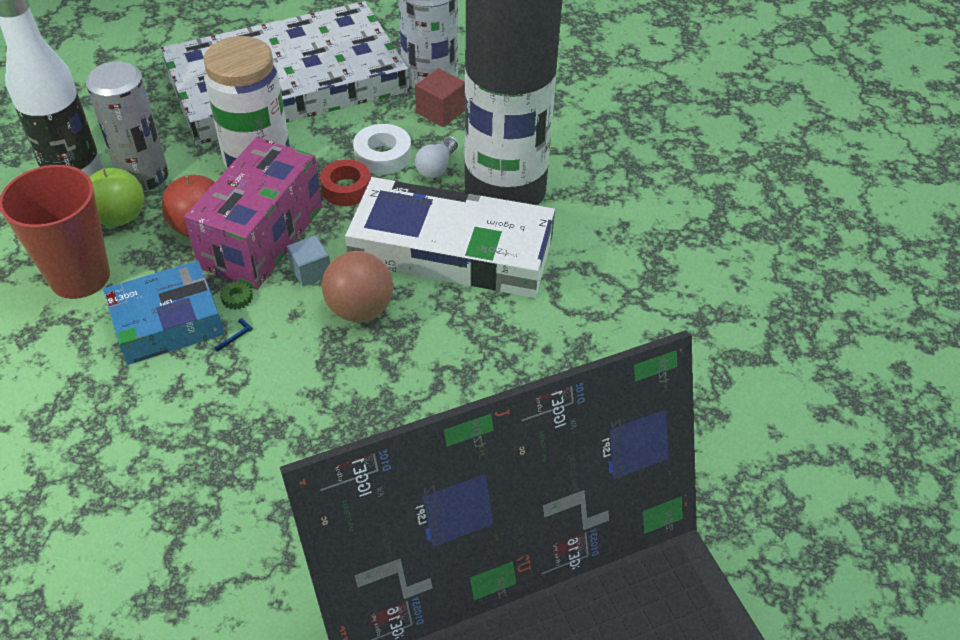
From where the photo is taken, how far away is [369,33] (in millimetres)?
1235

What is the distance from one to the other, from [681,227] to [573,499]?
408 mm

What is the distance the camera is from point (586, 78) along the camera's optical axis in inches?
48.84

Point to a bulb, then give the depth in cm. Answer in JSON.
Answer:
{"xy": [435, 157], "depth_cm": 109.6}

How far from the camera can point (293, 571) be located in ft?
2.69

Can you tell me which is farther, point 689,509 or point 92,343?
point 92,343

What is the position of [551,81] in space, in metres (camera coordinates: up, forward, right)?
(0.226, 0.983, 0.068)

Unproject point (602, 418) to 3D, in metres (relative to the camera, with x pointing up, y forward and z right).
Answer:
(-0.071, 0.747, 0.088)

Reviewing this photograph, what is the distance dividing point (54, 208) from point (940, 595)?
85.2 cm

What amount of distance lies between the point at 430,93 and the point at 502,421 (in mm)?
549

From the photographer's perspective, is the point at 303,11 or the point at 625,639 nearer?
the point at 625,639

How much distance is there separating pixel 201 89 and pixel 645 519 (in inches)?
27.52

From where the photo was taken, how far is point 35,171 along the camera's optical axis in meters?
0.96

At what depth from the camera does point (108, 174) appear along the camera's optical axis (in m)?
1.04

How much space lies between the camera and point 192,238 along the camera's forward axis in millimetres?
996

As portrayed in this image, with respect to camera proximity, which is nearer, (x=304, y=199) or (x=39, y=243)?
(x=39, y=243)

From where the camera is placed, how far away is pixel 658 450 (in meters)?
0.78

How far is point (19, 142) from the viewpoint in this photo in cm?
115.0
